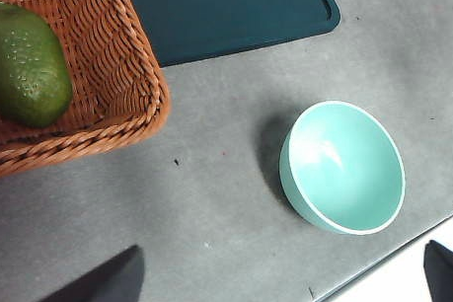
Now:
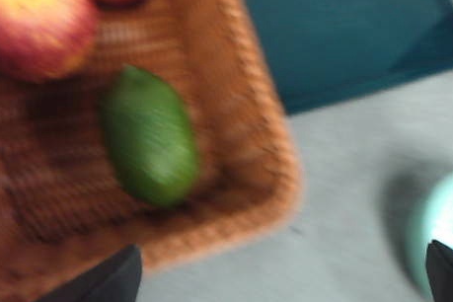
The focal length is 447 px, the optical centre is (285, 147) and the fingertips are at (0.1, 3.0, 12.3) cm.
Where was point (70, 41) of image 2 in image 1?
out of view
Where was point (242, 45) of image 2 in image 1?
out of view
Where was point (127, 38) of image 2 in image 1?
out of view
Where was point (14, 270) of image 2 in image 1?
out of view
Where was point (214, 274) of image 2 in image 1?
[95, 197]
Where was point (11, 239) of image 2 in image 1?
out of view
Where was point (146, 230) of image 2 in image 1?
[19, 145]
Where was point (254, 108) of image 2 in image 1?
[123, 40]
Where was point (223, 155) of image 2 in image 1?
[97, 90]
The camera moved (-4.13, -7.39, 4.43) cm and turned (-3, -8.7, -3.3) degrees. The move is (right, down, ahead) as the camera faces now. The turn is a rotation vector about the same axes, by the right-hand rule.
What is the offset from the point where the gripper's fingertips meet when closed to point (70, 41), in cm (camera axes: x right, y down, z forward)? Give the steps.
Match in image 1: out of view, so can't triangulate
Depth by eye ≈ 25.4 cm
Right of the camera = (x - centre x) · depth / focal length = (70 - 285) · 25.4 / 447 = -12.2 cm
Down from the camera = (y - centre y) · depth / focal length = (41 - 147) · 25.4 / 447 = -6.0 cm
Offset = (right, down, depth) - fingertips = (-12.2, -6.0, 25.4) - (0.1, 3.0, 12.3) = (-12.3, -9.0, 13.1) cm
Between the fingers? no
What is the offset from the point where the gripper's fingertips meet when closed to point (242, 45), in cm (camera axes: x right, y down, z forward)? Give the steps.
Match in image 1: out of view, so can't triangulate
Depth by eye ≈ 29.6 cm
Right of the camera = (x - centre x) · depth / focal length = (242 - 285) · 29.6 / 447 = -2.8 cm
Down from the camera = (y - centre y) · depth / focal length = (45 - 147) · 29.6 / 447 = -6.8 cm
Offset = (right, down, depth) - fingertips = (-2.8, -6.8, 29.6) - (0.1, 3.0, 12.3) = (-2.9, -9.8, 17.3) cm
Between the fingers? no
